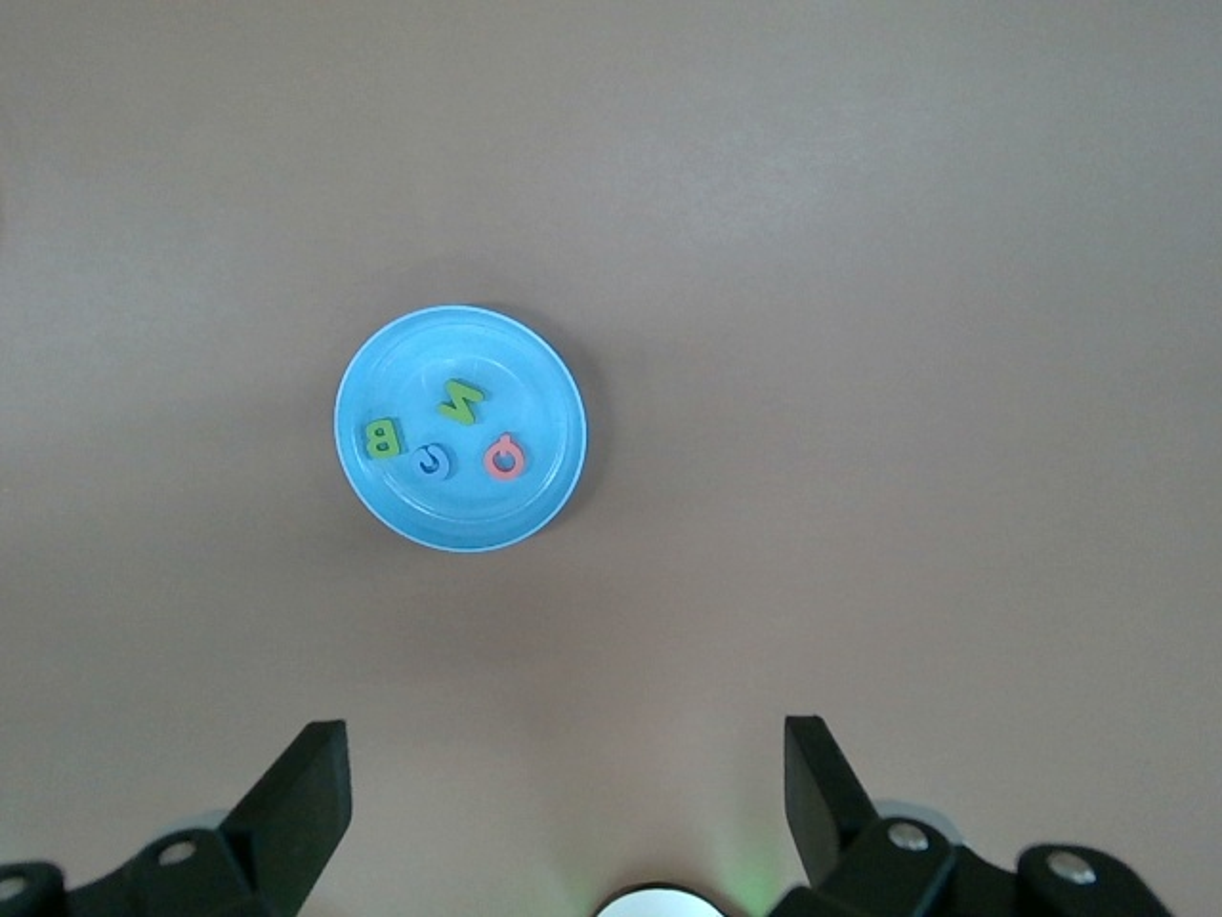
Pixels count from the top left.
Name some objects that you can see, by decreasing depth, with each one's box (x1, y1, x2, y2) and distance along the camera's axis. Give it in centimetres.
blue plate: [334, 306, 586, 552]; 59.9 cm
green letter: [365, 418, 401, 458]; 59.6 cm
green letter: [437, 380, 485, 426]; 58.7 cm

